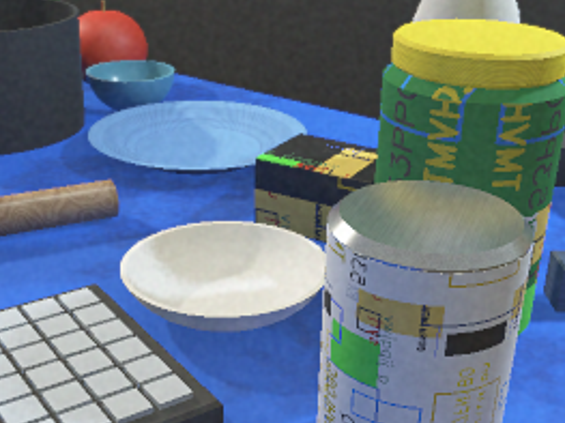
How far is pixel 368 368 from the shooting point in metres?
0.296

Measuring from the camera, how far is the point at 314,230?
1.760ft

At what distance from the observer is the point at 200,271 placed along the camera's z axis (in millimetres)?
485

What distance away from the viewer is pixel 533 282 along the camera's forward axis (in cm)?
42.1

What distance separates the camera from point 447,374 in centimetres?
28.9
